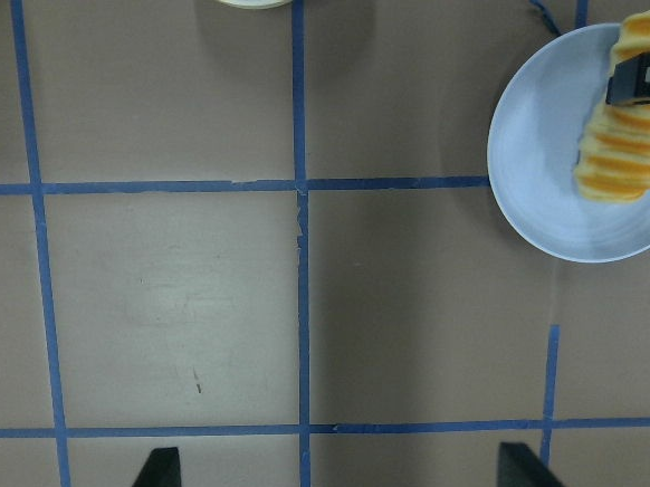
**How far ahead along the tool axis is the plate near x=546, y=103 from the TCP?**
32.0 centimetres.

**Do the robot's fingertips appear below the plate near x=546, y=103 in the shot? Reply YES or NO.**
YES.

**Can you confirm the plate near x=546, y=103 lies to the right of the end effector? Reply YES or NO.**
YES.

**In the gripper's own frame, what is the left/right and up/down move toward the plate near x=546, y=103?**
Right by 20.7 centimetres; up by 17.0 centimetres.

